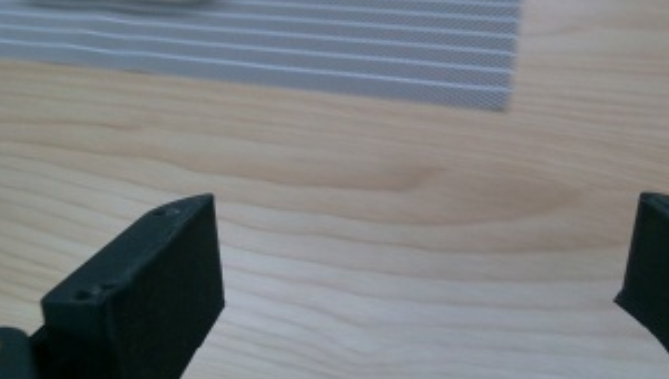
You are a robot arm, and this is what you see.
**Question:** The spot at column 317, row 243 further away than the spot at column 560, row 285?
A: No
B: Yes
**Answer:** B

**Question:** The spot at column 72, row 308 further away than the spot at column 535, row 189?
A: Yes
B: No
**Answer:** B

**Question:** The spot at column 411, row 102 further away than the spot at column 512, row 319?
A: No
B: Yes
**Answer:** B

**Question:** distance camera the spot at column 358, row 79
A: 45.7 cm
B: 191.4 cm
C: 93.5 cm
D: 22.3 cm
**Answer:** D

